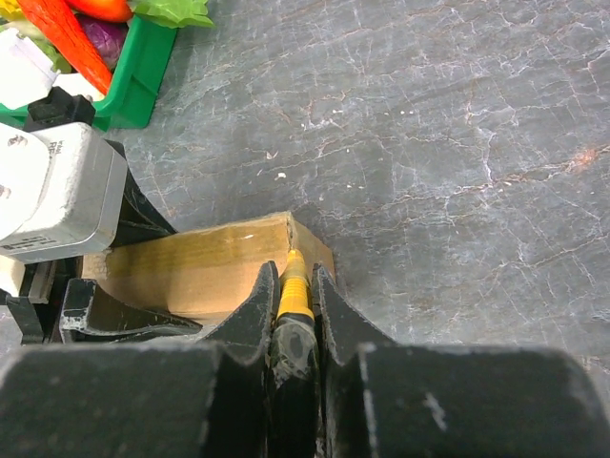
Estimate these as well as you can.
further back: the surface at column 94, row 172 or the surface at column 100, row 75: surface at column 100, row 75
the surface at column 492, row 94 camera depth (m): 0.292
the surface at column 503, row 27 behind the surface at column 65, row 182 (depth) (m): 0.187
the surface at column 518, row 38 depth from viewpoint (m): 0.297
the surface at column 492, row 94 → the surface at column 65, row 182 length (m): 0.300
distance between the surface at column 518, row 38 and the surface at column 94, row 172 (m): 0.327
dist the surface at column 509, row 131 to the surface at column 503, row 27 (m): 0.095
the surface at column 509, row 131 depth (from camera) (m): 0.281
